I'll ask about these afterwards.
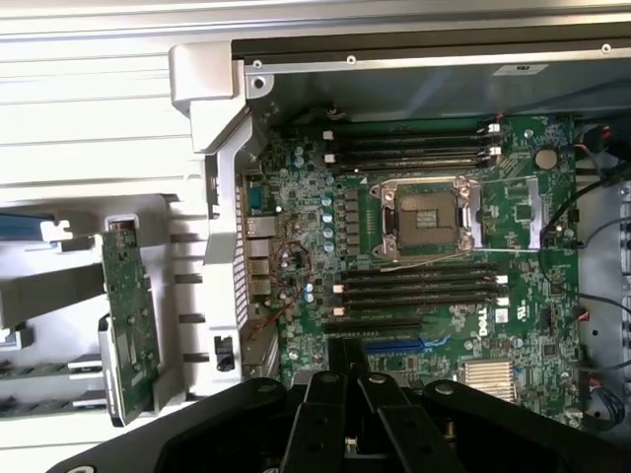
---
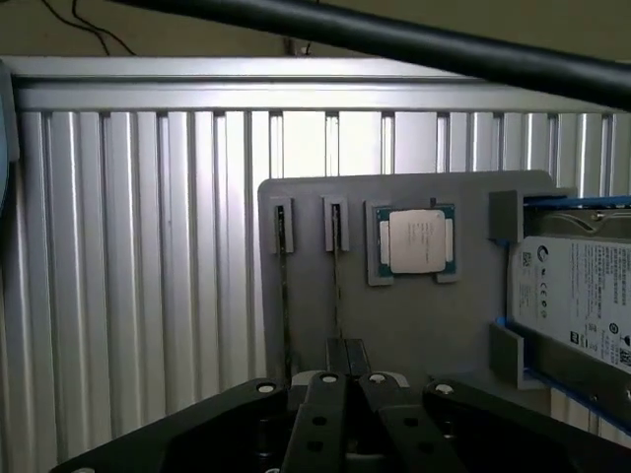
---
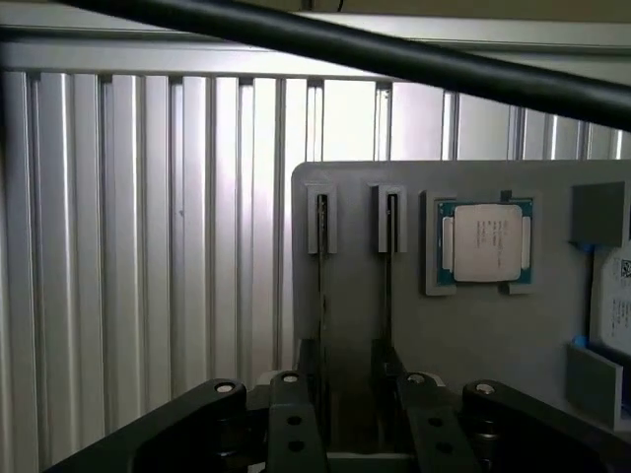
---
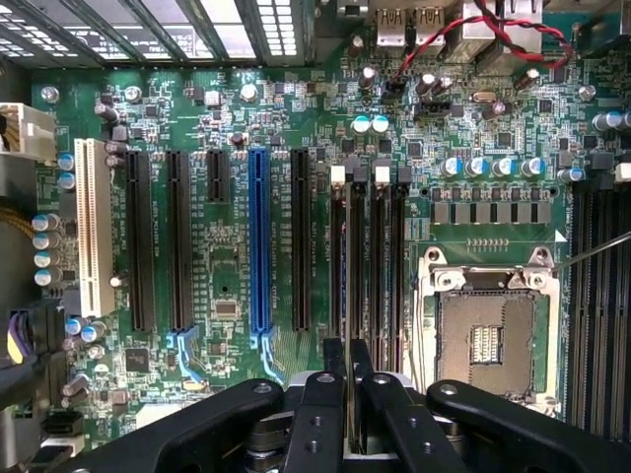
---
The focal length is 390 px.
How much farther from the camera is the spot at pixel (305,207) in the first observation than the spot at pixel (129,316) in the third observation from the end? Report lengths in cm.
8.0
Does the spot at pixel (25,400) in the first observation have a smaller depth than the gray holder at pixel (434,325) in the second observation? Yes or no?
No
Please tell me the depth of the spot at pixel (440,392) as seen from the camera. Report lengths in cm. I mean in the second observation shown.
10.3
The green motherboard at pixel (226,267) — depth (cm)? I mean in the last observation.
20.0
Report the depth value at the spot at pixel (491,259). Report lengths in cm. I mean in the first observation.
36.0
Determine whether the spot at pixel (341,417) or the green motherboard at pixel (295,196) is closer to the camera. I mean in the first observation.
spot at pixel (341,417)
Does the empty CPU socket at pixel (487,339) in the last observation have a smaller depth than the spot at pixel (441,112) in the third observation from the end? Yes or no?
Yes
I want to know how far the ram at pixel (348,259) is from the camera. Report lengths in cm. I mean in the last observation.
18.8
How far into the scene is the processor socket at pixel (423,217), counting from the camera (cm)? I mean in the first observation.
35.7
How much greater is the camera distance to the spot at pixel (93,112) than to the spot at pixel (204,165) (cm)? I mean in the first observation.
15.3
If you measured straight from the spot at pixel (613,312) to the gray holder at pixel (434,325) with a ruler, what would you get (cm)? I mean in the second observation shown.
11.4
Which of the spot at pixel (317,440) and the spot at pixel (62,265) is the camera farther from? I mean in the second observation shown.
spot at pixel (62,265)
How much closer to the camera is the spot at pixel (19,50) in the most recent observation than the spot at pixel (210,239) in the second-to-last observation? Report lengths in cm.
5.4
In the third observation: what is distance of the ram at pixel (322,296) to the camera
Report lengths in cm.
21.8
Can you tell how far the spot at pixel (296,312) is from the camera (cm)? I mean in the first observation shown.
36.2
